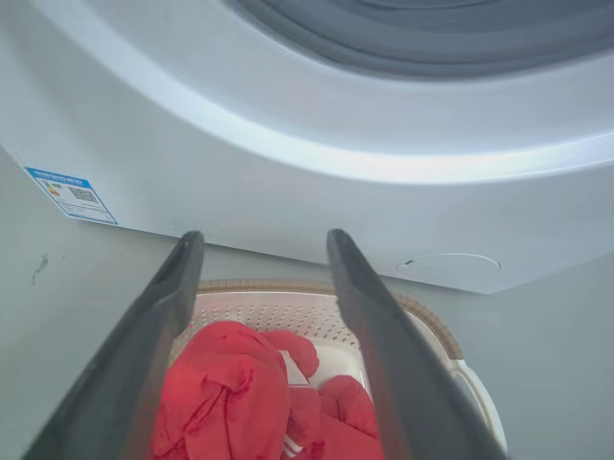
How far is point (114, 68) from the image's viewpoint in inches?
7.31

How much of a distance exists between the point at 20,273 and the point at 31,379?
0.465 feet

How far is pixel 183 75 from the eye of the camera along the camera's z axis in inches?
8.15

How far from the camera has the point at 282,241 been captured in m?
0.39

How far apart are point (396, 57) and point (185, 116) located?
14.6 centimetres

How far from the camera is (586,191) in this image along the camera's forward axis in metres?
0.26

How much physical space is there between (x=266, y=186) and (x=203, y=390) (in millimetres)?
183

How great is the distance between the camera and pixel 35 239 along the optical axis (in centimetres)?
40.1

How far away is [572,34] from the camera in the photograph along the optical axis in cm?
17.1

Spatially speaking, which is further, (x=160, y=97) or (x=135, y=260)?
(x=135, y=260)

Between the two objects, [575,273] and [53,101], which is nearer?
[53,101]

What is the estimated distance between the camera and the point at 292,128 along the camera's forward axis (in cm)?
24.5

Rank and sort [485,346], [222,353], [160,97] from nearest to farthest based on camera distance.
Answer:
[160,97]
[222,353]
[485,346]

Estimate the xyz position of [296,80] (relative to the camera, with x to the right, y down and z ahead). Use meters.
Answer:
(-0.007, -0.102, 0.210)

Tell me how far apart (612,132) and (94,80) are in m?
0.35

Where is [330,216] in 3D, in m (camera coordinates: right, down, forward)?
(0.023, -0.014, 0.325)

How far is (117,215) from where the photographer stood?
375mm

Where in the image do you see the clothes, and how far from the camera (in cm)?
(229, 384), 25.9 cm
